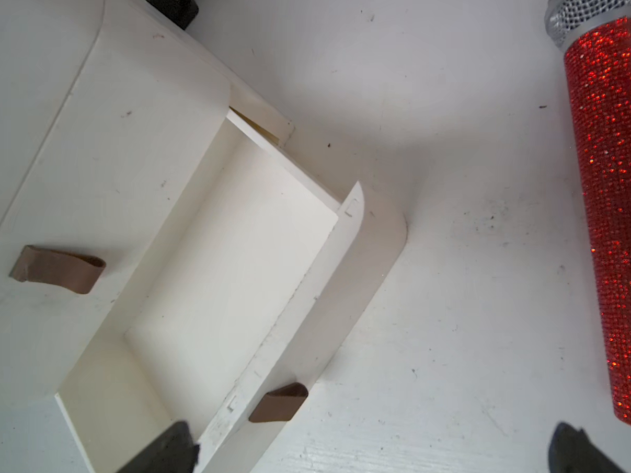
The forward offset of the brown handle seen at 67,269 from the gripper's fingertips along the gripper's axis is 107mm.
